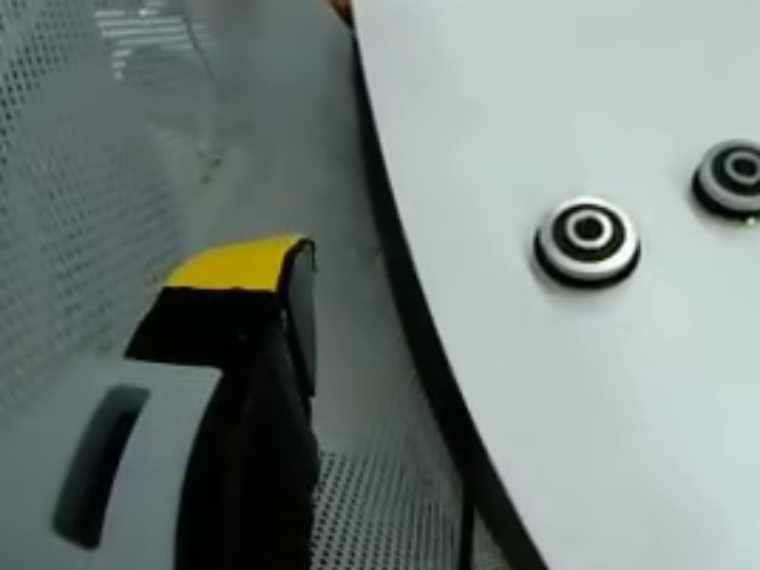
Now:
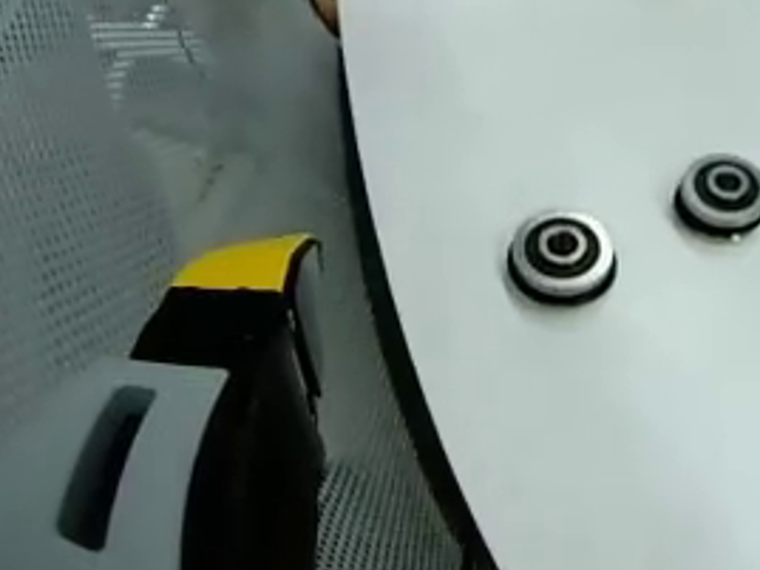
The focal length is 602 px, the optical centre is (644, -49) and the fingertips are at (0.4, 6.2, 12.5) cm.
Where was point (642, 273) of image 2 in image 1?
[663, 258]
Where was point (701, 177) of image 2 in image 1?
[719, 162]
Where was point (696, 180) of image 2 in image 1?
[713, 165]
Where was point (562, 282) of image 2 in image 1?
[589, 266]
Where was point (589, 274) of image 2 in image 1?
[614, 258]
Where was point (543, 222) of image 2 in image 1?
[568, 208]
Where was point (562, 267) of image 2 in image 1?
[589, 252]
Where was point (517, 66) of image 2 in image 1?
[530, 54]
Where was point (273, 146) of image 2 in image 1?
[283, 135]
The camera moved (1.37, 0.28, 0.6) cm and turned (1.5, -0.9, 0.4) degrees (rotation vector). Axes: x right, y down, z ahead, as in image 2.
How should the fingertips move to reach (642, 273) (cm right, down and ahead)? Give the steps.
Match in image 1: (663, 258)
Lens distortion: large, but it mostly cancels out here
Without the rotation = (663, 258) rotated by (-1.5, 0.9, -0.4) degrees = (675, 278)
Disparity in x = 675 − 642 = 33 px
Pixels from centre = 675 − 644 = 31 px
Depth = (focal length × move right − pixels from centre × move ahead) / disparity = (602 × 1.37 − 31 × 0.6) / 33 = (824.74 − 18.6) / 33 = 806.14 / 33 = 24.4 cm
Right of the camera ≈ -0.1 cm
Down from the camera ≈ 14.5 cm
Offset = (right, down, depth) − fingertips = (-0.1, 14.5, 24.4) − (0.4, 6.2, 12.5) = (-0.5, 8.3, 11.9) cm
Between the fingers? no
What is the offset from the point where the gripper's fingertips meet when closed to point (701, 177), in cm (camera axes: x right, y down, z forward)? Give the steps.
Match in image 1: (719, 162)
Lens distortion: small
Without the rotation = (719, 162) rotated by (-1.5, 0.9, -0.4) degrees = (731, 180)
Disparity in x = 731 − 701 = 30 px
Pixels from centre = 731 − 644 = 87 px
Depth = (focal length × move right − pixels from centre × move ahead) / disparity = (602 × 1.37 − 87 × 0.6) / 30 = (824.74 − 52.2) / 30 = 772.54 / 30 = 25.8 cm
Right of the camera ≈ 2.6 cm
Down from the camera ≈ 10.2 cm
Offset = (right, down, depth) − fingertips = (2.6, 10.2, 25.8) − (0.4, 6.2, 12.5) = (2.2, 4.0, 13.3) cm
Between the fingers? no
